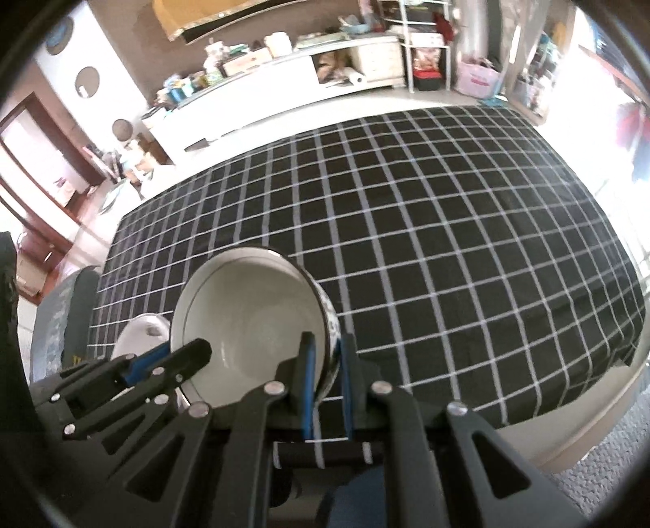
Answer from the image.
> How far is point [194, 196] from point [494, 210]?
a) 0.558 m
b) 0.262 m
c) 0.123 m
a)
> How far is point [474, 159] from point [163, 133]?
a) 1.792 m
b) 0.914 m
a)
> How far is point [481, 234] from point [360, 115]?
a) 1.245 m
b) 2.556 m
a)
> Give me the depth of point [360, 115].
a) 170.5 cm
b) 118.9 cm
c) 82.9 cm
b)
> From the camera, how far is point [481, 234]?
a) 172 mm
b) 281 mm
b)
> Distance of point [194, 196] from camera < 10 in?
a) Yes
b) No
b)
